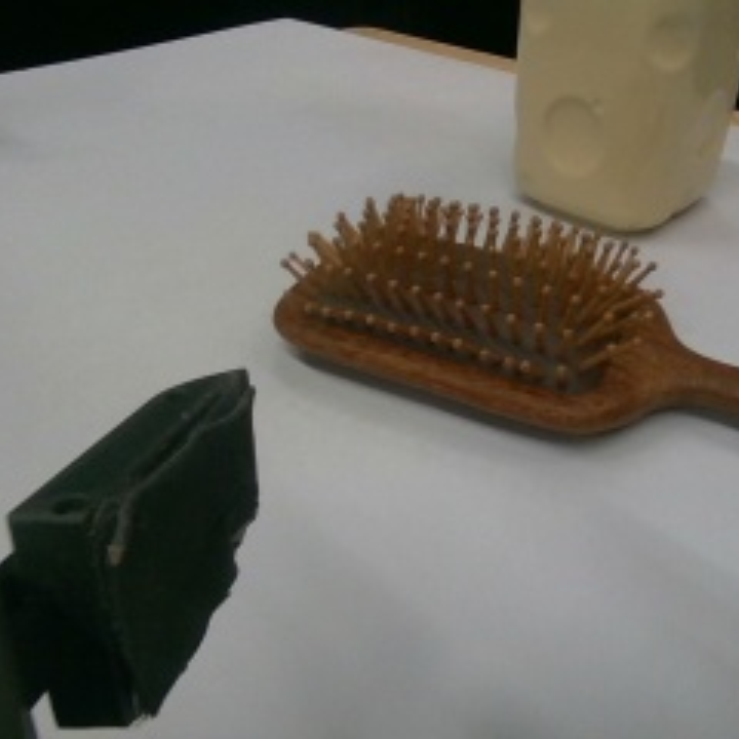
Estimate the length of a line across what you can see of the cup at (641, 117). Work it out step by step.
Real size ≈ 9.5 cm
Edge pixels: (518, 117), (731, 117)
Size in the image = 731 - 518 = 213 px
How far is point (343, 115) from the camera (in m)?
0.432
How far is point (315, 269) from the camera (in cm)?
23.5
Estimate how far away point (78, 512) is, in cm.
6.3
